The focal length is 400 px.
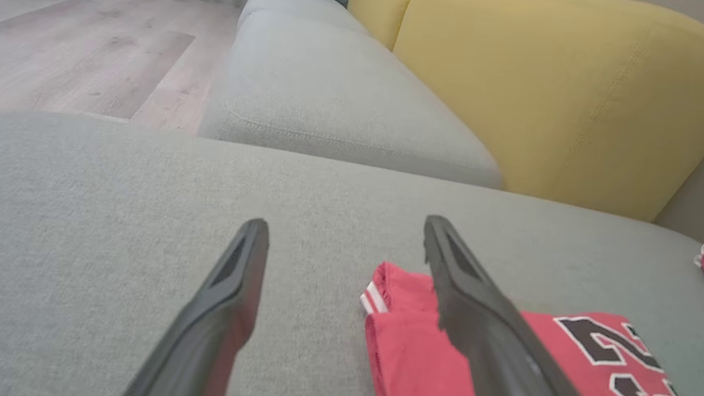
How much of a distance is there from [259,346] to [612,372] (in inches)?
8.57

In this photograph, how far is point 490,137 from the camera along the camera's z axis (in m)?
0.900

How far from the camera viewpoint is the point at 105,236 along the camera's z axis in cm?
27.1

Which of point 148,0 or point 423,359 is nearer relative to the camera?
point 423,359

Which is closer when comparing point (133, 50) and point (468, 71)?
point (468, 71)

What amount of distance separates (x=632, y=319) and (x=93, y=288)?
1.418 feet

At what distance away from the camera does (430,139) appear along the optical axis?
2.396ft

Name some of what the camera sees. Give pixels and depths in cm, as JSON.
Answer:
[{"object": "jersey", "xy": [599, 392], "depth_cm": 22.9}]

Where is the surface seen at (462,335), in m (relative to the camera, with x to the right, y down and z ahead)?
(0.022, 0.028, 0.081)

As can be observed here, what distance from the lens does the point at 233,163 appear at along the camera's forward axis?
0.413 meters

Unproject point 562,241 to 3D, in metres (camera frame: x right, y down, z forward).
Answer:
(0.239, 0.050, 0.451)

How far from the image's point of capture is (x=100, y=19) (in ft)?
6.521

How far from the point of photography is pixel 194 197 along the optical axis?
33.4 centimetres

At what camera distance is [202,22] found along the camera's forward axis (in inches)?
99.74

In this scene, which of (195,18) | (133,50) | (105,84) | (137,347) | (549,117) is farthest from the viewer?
(195,18)

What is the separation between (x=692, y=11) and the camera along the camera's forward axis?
0.814m

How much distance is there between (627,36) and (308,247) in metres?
0.654

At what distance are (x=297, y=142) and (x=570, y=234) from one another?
0.405 m
